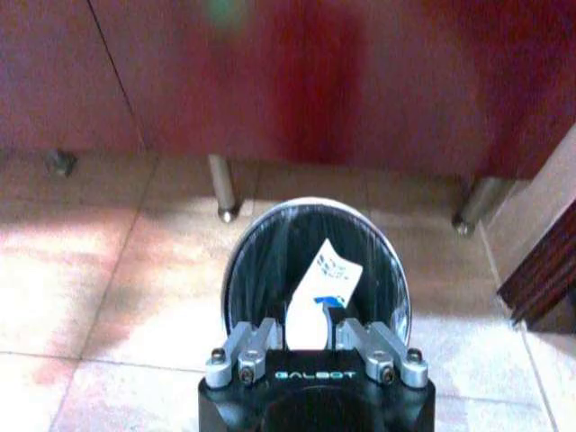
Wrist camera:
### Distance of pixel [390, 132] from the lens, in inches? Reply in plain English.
In this image, the depth of pixel [390, 132] is roughly 20.9 inches.

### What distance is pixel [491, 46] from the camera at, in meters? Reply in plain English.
In this image, the depth of pixel [491, 46] is roughly 0.429 meters.

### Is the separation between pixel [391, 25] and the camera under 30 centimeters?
no

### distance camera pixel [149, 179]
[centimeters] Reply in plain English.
The camera sees pixel [149, 179] at a depth of 83.4 centimeters.

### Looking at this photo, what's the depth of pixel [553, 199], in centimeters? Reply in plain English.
In this image, the depth of pixel [553, 199] is roughly 53.1 centimeters.

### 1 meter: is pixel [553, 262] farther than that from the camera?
no

